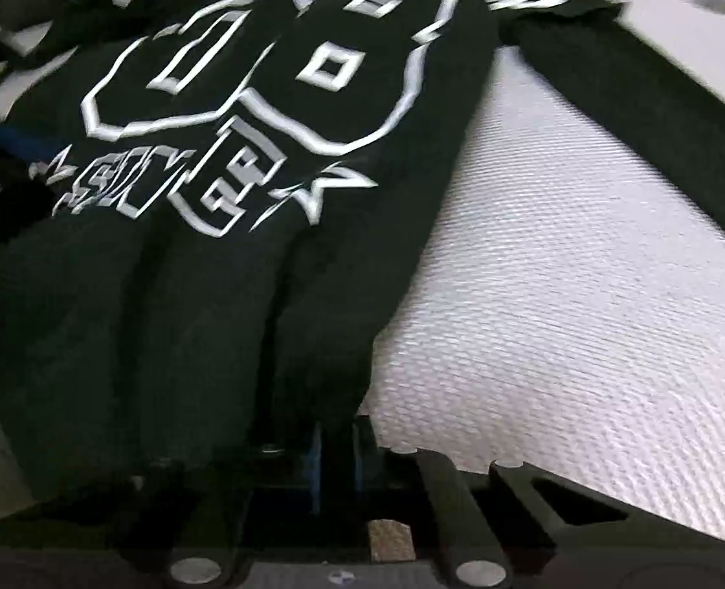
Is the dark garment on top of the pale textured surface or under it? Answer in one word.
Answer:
On
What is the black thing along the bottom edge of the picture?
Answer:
A robot gripper
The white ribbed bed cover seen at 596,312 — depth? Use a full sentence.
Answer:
The depth at the white ribbed bed cover seen at 596,312 is 18.5 centimeters.
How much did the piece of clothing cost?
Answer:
I can't tell its price from the photo.
